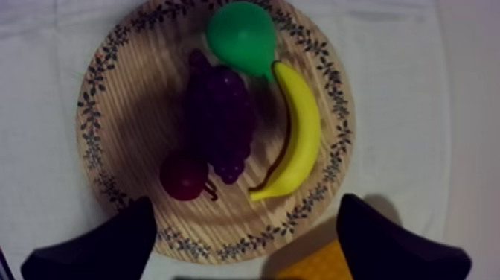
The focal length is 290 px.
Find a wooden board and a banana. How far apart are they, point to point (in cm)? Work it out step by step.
Wooden board: at (97, 112), depth ≈ 25.2 cm
Banana: at (301, 134), depth ≈ 29.0 cm
Gap in the image plane ≈ 20.3 cm
Depth gap = 29.0 - 25.2 = 3.8 cm
Total distance = √(gap in the image plane² + depth gap²) = √(20.3² + 3.8²) = 20.7 cm
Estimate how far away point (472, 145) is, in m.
0.38
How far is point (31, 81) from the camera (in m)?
0.23
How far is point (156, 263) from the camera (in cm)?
29.4
